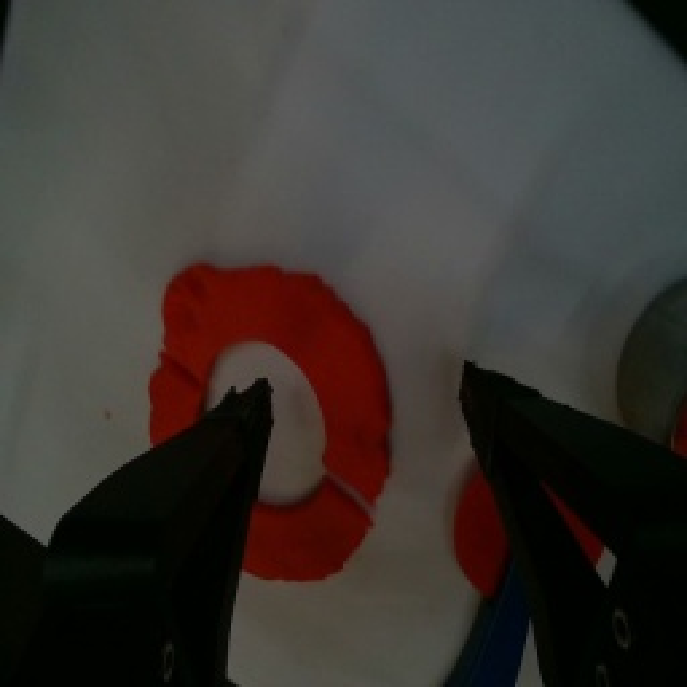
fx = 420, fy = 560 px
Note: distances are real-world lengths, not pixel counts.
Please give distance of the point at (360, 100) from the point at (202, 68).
The straight-line distance between the point at (360, 100) and the point at (202, 68) is 56 mm.

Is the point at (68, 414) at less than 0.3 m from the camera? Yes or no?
Yes

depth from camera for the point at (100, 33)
The distance between the lens and the point at (100, 33) is 148 mm.

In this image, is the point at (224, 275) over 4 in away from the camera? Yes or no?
Yes

